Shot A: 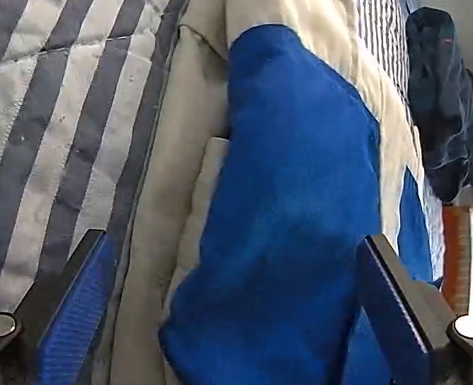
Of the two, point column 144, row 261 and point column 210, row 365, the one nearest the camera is point column 210, row 365.
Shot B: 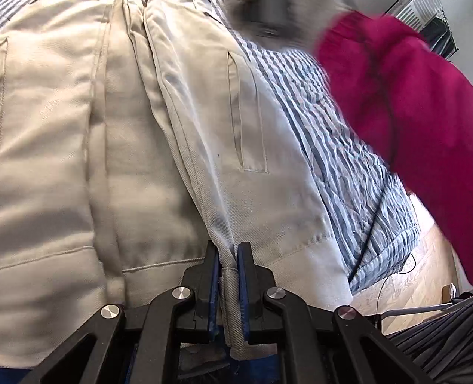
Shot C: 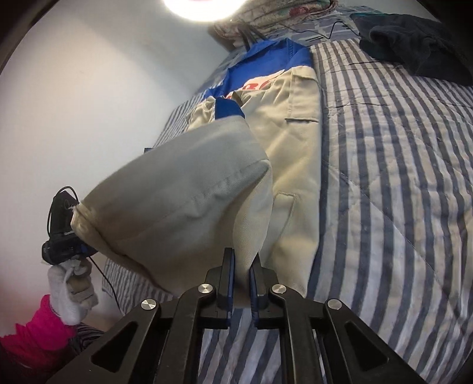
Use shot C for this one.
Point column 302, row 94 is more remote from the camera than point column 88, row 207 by 138 mm.
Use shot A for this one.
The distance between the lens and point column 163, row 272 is 156 mm.
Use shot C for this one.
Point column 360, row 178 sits 147 mm from the camera.
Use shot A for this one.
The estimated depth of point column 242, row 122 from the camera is 147 mm.
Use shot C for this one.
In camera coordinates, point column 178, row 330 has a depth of 48 mm.
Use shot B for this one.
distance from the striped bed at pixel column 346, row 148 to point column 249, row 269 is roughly 289 mm
